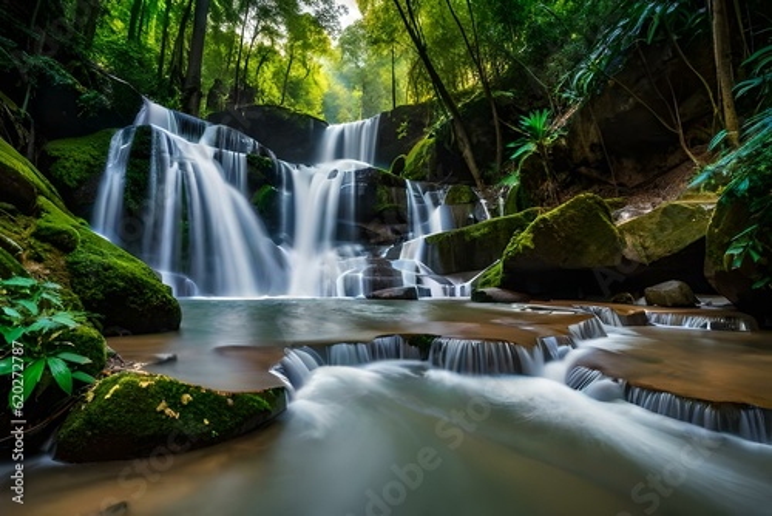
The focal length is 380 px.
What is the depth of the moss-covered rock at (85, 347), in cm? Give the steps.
Edges: (69, 331), (99, 374)
Real size ≈ 29.5 cm
Size in the image = √((99 − 69)² + (374 − 331)²) = 52 px
Depth = focal length × real size ÷ size in the image = 380 × 29.5 ÷ 52 = 215.6 cm
